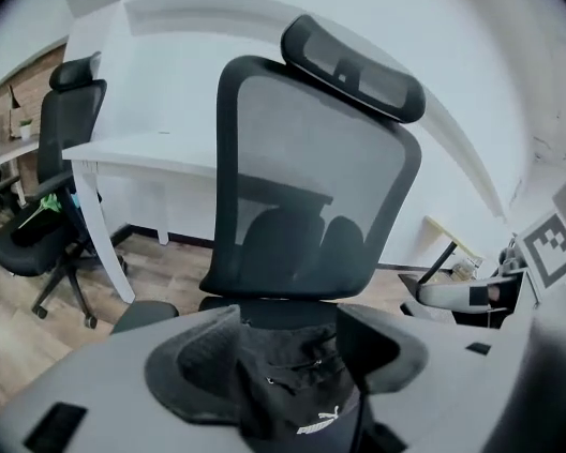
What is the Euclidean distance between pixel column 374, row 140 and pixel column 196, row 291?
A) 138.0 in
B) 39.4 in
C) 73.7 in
B)

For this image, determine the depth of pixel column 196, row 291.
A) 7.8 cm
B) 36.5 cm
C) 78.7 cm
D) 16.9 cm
C)

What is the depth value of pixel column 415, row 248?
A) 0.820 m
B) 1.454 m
B)

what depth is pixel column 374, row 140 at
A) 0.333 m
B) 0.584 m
A)

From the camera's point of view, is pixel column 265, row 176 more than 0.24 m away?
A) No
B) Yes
B)

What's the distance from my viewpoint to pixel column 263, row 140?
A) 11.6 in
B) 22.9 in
A)

